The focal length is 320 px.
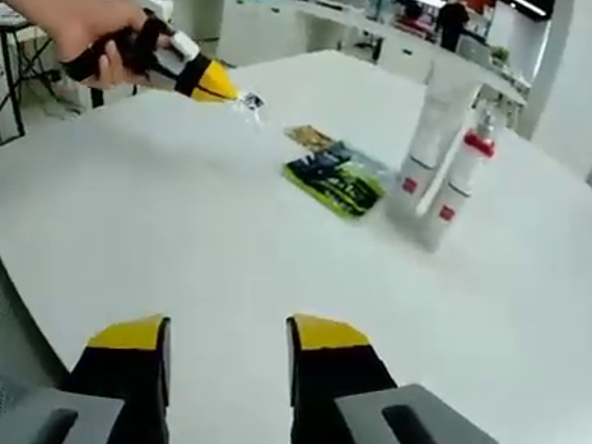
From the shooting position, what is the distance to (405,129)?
61.4 cm

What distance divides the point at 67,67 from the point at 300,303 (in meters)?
0.315

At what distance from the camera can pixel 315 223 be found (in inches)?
13.49

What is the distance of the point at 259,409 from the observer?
193 millimetres

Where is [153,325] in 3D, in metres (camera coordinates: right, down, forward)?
(-0.044, 0.035, 0.094)

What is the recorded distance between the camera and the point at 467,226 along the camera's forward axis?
41.1 cm

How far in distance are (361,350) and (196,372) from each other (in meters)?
0.156

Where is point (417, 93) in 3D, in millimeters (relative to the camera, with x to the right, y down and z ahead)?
(389, -374, 883)

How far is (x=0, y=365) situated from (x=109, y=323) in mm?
98

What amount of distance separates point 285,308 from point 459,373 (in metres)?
0.177

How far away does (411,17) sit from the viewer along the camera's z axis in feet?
12.974

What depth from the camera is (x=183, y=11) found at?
2.897 meters

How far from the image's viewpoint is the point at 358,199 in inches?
15.17

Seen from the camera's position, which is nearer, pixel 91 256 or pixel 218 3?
pixel 91 256

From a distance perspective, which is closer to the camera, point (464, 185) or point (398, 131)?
point (464, 185)

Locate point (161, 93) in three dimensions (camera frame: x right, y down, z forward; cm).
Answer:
(-23.2, -22.5, 49.3)

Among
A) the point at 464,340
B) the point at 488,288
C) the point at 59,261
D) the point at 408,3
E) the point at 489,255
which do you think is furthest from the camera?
the point at 408,3

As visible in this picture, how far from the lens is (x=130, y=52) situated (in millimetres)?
261

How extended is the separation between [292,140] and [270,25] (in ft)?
8.421

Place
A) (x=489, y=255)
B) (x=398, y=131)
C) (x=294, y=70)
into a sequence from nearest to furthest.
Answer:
(x=489, y=255) < (x=398, y=131) < (x=294, y=70)

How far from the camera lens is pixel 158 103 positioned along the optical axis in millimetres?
462

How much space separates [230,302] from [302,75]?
64.8 centimetres

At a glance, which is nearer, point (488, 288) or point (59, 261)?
point (59, 261)
